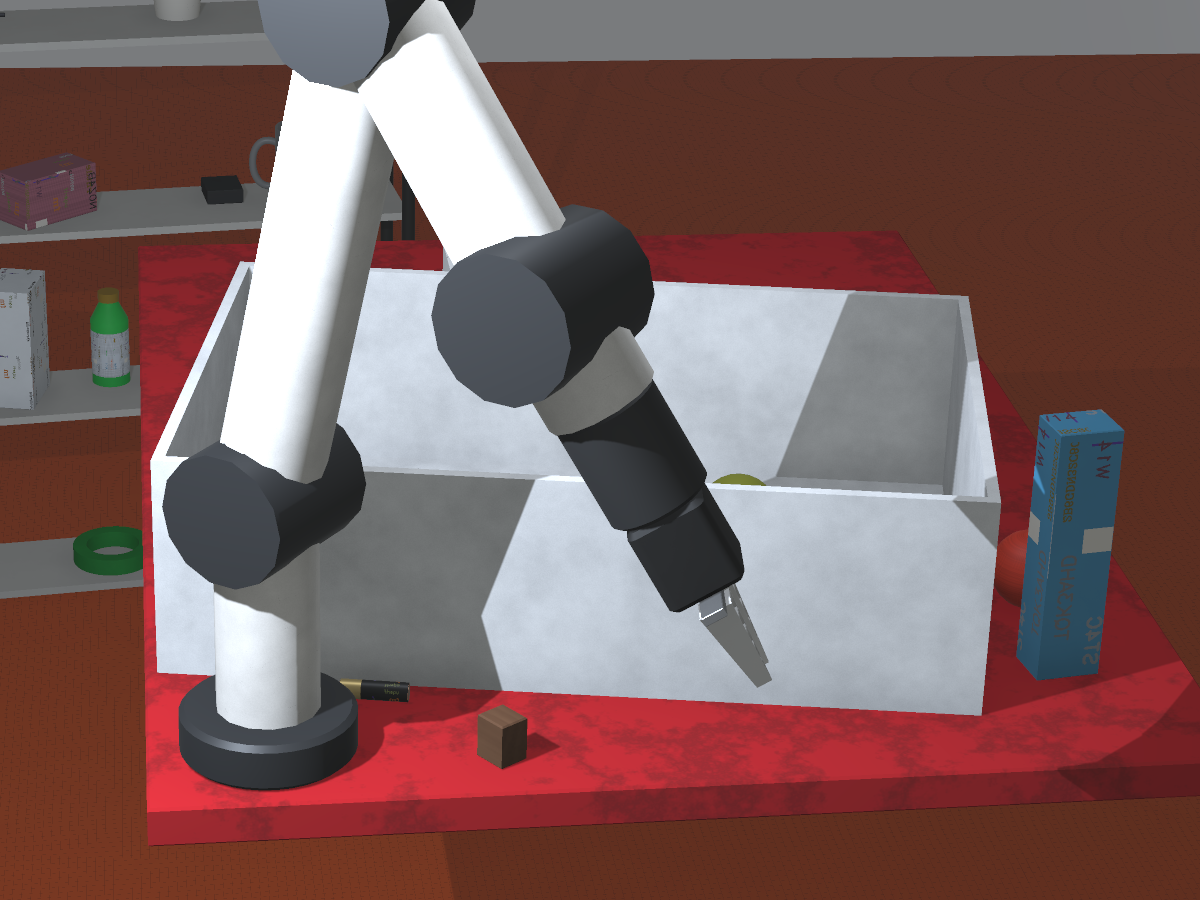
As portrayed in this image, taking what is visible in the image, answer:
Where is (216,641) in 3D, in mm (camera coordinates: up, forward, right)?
(-131, 2092, -262)

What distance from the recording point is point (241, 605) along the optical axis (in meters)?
2.060

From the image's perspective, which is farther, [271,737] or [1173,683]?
[1173,683]

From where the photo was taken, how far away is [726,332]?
99.47 inches

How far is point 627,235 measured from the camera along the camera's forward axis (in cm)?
184.2

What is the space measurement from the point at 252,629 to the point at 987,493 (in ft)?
1.719

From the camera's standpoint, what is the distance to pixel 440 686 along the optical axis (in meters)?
2.230

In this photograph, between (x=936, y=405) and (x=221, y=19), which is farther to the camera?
(x=221, y=19)

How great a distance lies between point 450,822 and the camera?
2.100 metres

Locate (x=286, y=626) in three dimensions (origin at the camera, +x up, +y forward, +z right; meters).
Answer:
(-0.119, 2.068, -0.211)

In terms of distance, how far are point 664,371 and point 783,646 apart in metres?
0.406

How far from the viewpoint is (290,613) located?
6.776ft

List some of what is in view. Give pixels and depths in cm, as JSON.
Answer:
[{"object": "box", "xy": [1069, 543], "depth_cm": 222.5}]

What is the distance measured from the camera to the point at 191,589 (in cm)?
220.8

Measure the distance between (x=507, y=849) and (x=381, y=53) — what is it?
82.90 inches

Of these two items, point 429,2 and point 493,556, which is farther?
point 493,556

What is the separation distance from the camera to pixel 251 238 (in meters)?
5.745

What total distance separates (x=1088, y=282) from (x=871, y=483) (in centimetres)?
318.9
